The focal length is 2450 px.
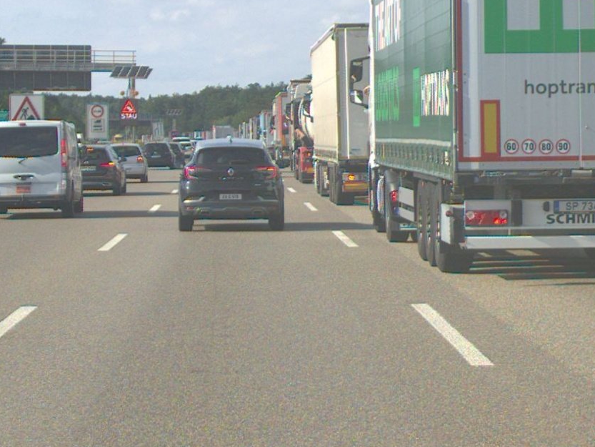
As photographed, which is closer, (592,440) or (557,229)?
(592,440)

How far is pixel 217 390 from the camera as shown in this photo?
15.0 m

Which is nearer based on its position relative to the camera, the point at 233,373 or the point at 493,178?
the point at 233,373

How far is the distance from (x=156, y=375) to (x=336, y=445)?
3.64 metres

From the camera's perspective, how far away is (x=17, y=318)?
68.7 feet

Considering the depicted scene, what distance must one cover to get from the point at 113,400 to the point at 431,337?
483 cm

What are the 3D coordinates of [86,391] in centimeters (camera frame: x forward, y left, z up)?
(1470, 127, -100)

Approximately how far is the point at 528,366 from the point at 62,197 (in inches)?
1274

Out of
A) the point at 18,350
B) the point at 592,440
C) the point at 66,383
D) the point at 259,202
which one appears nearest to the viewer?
the point at 592,440

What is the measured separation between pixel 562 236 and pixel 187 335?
280 inches

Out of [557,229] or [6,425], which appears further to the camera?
[557,229]

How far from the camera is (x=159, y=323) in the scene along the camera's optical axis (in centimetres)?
2009

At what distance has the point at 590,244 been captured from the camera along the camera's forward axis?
24535mm

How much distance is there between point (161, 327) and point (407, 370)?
13.7 feet

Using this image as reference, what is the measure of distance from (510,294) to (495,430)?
433 inches

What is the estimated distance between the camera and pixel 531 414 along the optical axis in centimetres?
1359

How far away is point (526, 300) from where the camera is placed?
23.7 metres

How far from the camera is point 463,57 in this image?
80.1ft

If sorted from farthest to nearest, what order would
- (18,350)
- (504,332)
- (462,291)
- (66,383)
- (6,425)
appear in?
(462,291), (504,332), (18,350), (66,383), (6,425)

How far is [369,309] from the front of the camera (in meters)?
21.8

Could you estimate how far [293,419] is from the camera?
1345 cm

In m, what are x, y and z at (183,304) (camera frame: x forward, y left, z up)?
(22.67, 1.06, -0.74)

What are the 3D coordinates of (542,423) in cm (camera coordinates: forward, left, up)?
(1325, -132, -107)
